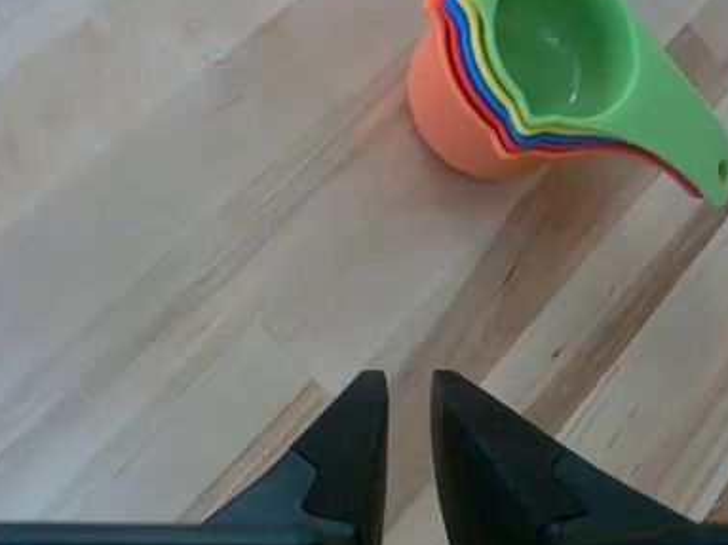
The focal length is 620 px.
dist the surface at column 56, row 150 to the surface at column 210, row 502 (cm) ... 15
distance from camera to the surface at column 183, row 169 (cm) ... 25
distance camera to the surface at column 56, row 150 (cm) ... 24
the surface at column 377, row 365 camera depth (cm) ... 26
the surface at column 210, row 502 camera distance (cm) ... 24
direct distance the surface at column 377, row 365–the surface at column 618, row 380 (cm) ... 12
